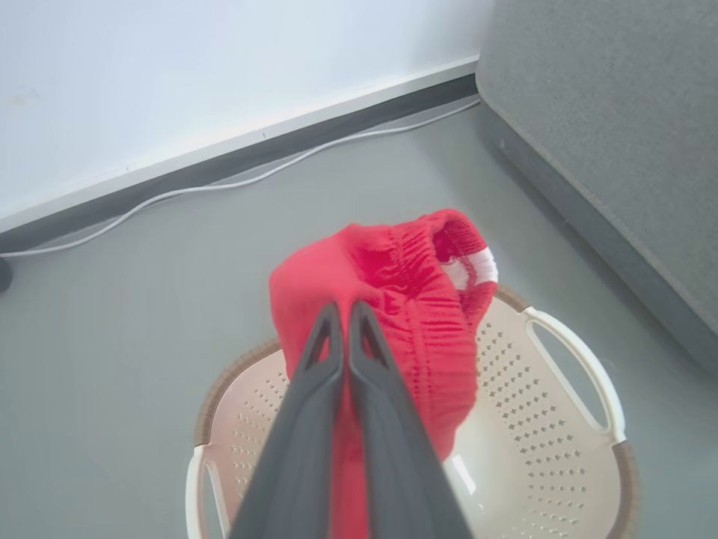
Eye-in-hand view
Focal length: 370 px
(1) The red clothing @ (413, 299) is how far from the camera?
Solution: roughly 4.3 inches
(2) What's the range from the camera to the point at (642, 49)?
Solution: roughly 12.0 inches
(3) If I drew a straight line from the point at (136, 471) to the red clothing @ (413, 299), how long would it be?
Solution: roughly 17.7 inches
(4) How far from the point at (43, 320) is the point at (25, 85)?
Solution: roughly 12.2 inches
